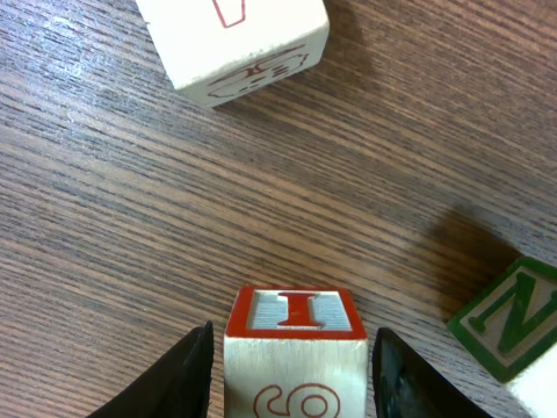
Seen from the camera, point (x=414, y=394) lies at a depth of 64 millimeters.
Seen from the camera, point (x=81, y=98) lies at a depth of 98 millimeters.
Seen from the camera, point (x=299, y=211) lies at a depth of 101 millimeters.
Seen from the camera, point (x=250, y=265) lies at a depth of 104 millimeters.
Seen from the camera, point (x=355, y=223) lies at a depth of 102 millimeters.
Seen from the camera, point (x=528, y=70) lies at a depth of 95 millimeters.
